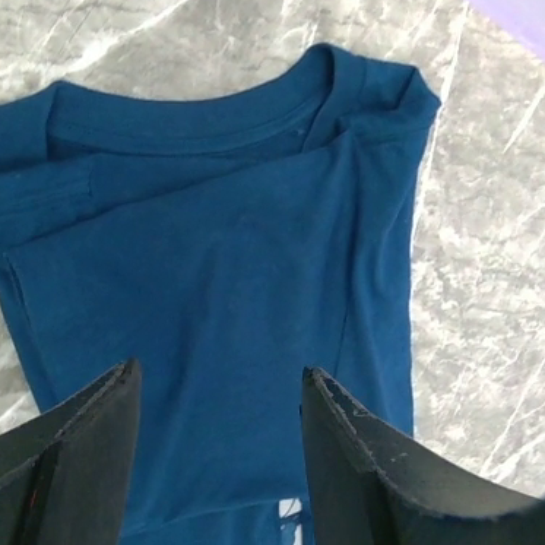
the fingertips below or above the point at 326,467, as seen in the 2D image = Above.
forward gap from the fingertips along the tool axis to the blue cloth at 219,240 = 0.127 meters.
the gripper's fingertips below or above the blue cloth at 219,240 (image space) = Below.
